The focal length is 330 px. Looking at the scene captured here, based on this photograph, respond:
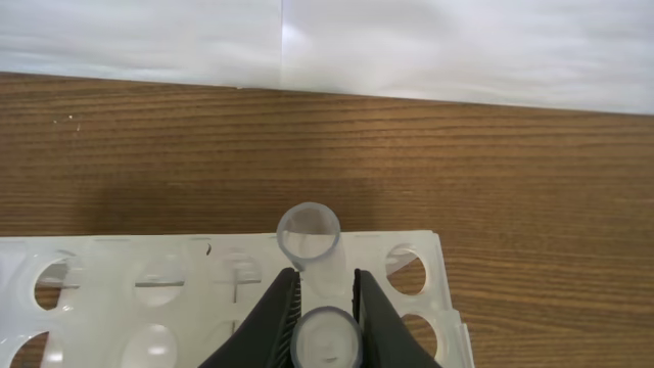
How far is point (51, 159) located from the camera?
22.3 cm

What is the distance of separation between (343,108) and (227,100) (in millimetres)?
92

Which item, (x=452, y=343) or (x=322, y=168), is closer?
(x=452, y=343)

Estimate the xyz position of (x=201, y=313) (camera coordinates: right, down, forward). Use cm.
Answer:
(-4.6, 4.6, 12.1)

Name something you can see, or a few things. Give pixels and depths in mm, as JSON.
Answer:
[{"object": "test tube", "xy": [327, 340], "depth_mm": 75}]

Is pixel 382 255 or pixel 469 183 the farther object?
pixel 469 183

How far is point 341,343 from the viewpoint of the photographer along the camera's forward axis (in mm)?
75

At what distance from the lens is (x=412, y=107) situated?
281 millimetres

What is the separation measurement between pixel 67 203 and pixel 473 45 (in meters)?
0.294

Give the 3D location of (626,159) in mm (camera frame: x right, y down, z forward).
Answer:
(257, -24, 284)

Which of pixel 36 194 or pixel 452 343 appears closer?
pixel 452 343

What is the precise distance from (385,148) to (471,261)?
0.102m

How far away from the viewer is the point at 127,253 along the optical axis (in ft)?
0.413

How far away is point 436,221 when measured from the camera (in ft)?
0.781

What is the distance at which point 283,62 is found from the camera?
24.9 cm

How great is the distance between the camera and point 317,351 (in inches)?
2.91

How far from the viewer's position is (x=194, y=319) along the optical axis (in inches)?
4.73

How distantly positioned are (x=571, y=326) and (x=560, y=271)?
1.42 inches
